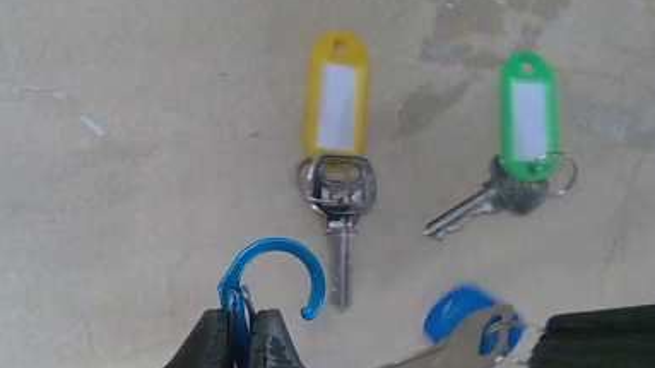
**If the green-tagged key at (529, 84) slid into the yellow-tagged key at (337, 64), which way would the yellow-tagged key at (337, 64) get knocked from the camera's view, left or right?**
left

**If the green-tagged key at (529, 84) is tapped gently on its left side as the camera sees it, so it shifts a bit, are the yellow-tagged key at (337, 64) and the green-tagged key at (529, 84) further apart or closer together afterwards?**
further apart

